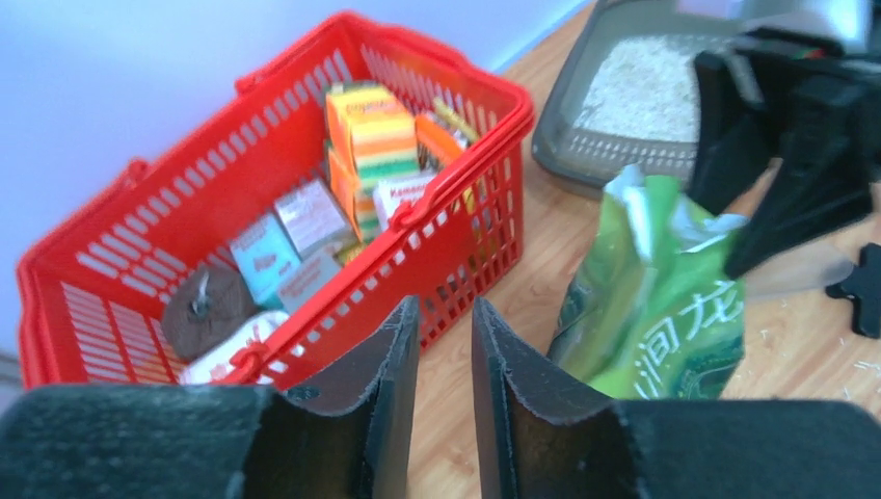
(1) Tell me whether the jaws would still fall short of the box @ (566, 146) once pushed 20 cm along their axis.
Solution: yes
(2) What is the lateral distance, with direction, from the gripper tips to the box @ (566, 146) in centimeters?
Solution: 14.2 to the right
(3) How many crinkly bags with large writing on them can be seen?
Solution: Just one
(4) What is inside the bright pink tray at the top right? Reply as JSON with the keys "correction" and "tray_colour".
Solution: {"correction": "The tray at the top right is not pink, and its contents are not clear.", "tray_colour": "grey"}
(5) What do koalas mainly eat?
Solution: Koalas mainly eat eucalyptus leaves.
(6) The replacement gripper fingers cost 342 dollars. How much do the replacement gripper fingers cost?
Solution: The replacement gripper fingers cost 342 dollars.
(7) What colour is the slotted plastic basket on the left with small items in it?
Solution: Bright red
